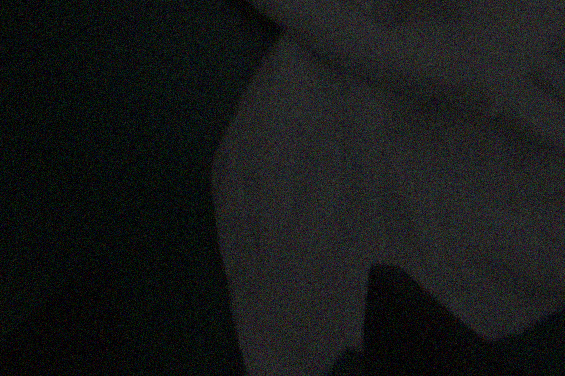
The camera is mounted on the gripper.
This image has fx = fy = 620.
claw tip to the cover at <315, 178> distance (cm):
18.8
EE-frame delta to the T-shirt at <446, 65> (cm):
right by 9.8, up by 0.3 and forward by 18.8
